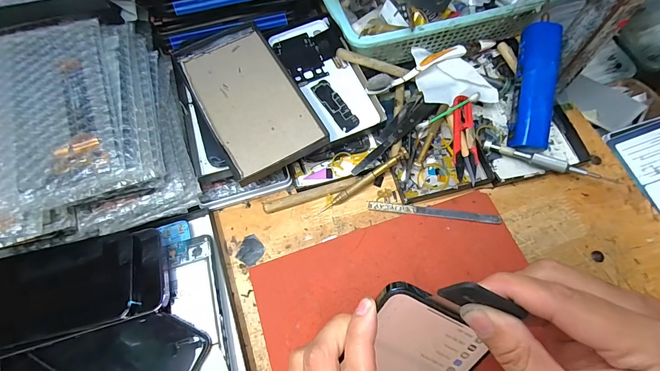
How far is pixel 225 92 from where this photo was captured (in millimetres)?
350

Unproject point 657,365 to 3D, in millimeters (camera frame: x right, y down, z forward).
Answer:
(140, 77, 144)

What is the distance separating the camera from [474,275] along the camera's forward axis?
1.042ft

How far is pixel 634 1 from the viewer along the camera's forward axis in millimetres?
287

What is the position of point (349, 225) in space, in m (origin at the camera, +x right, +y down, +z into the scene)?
(0.020, 0.042, 0.348)

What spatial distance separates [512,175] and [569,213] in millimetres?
65

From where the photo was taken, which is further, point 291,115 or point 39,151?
point 291,115

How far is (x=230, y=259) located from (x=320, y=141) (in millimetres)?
147

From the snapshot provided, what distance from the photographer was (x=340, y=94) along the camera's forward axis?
0.38 m

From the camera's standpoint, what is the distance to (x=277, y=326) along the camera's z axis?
1.004 feet

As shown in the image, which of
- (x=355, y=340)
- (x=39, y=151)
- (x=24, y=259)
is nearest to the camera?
(x=355, y=340)

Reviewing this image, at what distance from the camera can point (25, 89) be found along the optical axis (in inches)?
10.68

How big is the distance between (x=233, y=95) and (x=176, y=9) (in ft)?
0.34

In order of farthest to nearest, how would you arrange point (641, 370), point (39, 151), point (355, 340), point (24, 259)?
point (24, 259) > point (39, 151) > point (355, 340) > point (641, 370)

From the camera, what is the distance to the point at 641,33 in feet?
1.76

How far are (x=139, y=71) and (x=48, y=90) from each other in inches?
2.81

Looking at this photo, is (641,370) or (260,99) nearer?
(641,370)

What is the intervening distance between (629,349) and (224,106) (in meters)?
0.34

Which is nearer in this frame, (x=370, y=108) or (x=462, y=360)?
(x=462, y=360)

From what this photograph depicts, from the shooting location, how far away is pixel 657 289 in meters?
0.31

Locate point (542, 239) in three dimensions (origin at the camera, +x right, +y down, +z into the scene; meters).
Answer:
(0.211, 0.053, 0.335)

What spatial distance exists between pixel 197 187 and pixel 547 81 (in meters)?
0.36

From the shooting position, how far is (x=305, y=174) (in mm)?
367
